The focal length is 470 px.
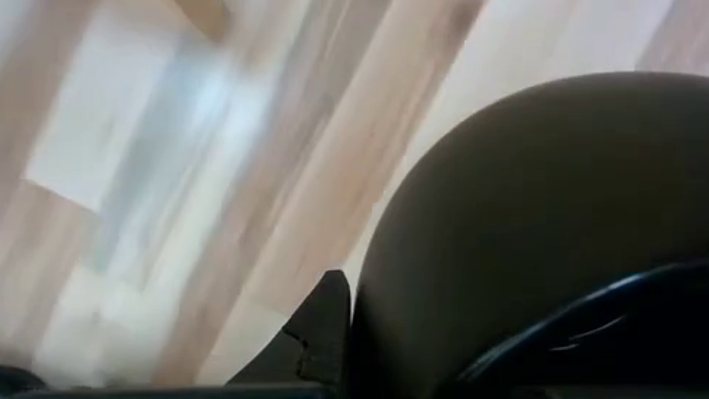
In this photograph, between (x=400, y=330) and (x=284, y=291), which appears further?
(x=284, y=291)

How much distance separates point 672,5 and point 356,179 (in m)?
0.226

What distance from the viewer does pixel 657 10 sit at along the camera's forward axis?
307 millimetres

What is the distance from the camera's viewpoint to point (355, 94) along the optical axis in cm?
27.7

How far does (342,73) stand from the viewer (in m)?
0.276

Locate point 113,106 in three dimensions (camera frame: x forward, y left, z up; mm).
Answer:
(251, 134, 52)

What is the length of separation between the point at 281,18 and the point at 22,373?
0.822 ft

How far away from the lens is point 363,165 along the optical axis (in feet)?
0.913

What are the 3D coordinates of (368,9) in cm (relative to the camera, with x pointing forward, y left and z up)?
(27.8, -0.7, 11.1)

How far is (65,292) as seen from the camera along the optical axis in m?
0.251

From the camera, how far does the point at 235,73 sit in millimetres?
265

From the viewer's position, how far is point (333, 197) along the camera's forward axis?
0.905ft

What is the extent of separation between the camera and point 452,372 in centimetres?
5.7

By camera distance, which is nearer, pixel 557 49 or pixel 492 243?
pixel 492 243

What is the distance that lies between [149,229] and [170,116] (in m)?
0.065

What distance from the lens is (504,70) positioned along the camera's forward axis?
292 mm

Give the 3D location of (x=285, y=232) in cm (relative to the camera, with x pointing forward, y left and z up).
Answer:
(27.1, 4.1, -1.9)

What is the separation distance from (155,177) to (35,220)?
7.0 cm

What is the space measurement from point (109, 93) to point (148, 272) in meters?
0.103

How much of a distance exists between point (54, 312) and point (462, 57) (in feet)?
0.920
